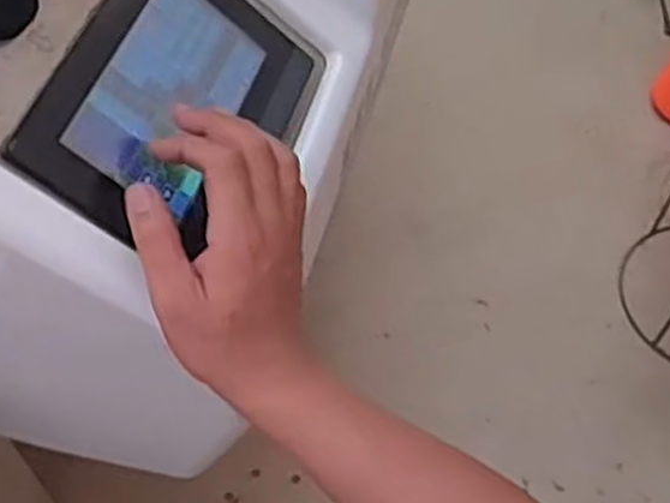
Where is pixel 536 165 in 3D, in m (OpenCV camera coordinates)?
(0.413, -0.178, 1.782)

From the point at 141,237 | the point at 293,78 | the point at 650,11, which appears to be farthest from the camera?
the point at 650,11

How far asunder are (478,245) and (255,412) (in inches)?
51.66

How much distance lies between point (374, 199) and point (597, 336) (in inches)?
20.17

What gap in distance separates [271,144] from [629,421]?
130.2cm

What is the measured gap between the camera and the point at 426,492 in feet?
1.541

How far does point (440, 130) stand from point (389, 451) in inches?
53.19

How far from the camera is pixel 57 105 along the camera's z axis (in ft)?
1.653

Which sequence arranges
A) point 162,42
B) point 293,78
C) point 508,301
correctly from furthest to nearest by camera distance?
point 508,301 → point 293,78 → point 162,42

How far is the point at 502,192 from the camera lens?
5.787ft

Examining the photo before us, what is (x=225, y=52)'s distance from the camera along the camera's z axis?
1.932ft

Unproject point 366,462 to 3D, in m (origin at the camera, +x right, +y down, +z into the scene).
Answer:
(0.018, 0.113, 0.477)

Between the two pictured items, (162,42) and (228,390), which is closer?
(228,390)

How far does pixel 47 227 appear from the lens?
0.471 meters

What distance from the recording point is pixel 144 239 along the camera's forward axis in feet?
1.539

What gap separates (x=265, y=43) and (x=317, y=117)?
6.4 centimetres

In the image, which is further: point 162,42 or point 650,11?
point 650,11

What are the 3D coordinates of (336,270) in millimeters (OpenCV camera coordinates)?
(5, 35, 1676)

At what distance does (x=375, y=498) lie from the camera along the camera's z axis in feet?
1.561

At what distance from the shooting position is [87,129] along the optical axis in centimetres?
51.3

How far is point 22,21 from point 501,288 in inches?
53.09

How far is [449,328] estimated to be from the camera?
5.637 ft
